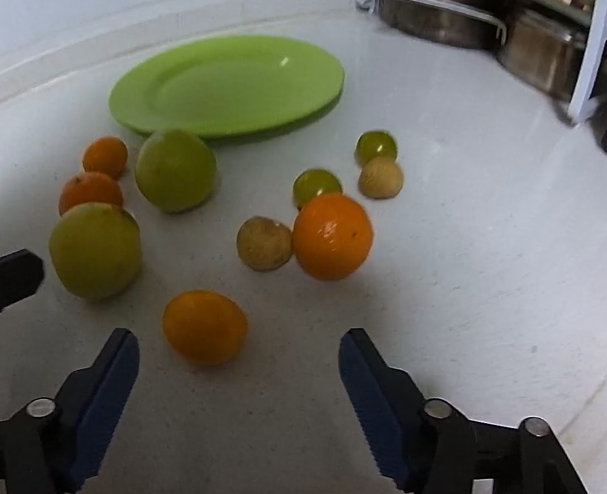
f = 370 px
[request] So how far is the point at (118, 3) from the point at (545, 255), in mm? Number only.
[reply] 549
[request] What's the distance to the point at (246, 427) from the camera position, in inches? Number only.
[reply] 5.6
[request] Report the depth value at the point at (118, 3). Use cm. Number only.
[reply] 37.7
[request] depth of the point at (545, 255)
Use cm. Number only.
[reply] 20.8
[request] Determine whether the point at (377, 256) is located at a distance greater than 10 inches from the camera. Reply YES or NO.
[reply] NO
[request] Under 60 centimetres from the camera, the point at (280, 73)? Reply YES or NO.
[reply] YES
